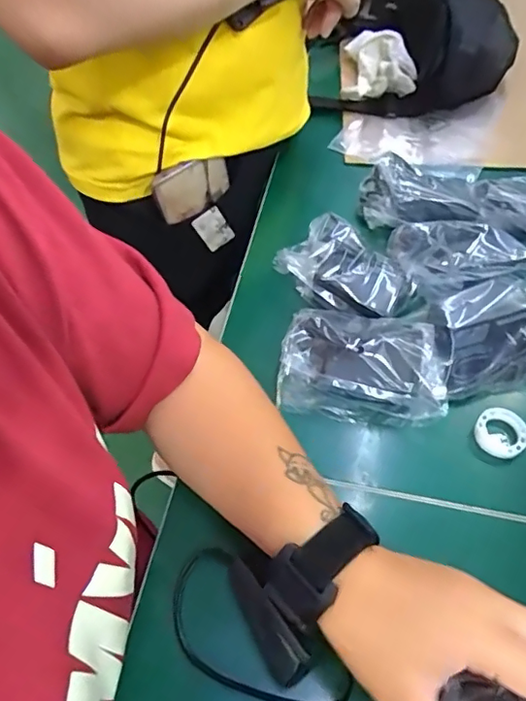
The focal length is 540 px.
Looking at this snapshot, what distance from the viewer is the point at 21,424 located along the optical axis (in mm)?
233

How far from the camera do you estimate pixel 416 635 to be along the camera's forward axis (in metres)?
0.244

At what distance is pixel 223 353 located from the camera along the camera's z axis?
14.27 inches

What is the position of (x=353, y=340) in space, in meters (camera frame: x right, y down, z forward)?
(0.066, -0.007, 0.390)

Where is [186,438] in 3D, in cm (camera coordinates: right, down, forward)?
(-4.8, 5.5, 34.1)

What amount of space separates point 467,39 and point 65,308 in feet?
1.880

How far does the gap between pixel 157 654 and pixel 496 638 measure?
0.206m

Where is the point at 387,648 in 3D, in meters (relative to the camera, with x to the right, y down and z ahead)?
(0.057, 0.135, 0.246)

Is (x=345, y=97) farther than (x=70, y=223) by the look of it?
Yes

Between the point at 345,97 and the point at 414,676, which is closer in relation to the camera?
the point at 414,676

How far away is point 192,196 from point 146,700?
0.402 m

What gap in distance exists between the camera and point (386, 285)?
446mm

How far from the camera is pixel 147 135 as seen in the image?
0.473 meters

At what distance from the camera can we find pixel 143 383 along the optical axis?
325 millimetres

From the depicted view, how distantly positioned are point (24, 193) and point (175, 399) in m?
0.151

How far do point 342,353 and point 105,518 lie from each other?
19.8cm

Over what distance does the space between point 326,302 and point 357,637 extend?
0.264m

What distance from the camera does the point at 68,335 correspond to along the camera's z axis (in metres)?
0.269

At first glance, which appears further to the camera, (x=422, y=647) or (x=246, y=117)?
(x=246, y=117)

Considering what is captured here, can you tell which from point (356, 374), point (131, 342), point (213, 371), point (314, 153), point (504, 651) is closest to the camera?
point (504, 651)

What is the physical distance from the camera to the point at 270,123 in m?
0.506

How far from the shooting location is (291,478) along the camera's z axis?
0.301 meters

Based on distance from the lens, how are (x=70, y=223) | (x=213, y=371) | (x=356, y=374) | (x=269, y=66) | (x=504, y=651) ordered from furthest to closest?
(x=269, y=66) → (x=356, y=374) → (x=213, y=371) → (x=70, y=223) → (x=504, y=651)
